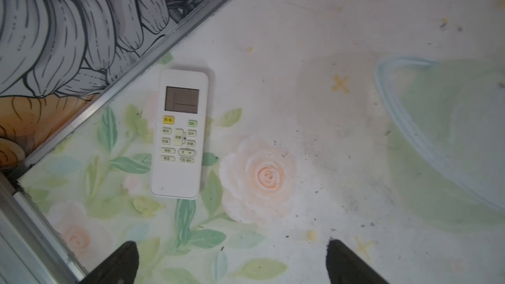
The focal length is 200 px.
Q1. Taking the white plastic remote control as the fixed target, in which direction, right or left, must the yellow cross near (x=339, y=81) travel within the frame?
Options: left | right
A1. left

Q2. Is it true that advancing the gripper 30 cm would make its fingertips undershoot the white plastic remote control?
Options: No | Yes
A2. No

